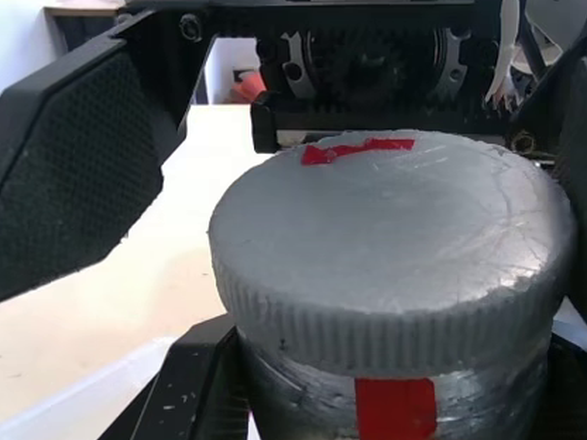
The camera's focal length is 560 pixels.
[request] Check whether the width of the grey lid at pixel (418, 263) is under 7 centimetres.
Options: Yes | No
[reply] Yes
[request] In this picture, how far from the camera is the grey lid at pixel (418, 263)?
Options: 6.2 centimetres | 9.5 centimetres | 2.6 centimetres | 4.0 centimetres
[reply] 6.2 centimetres
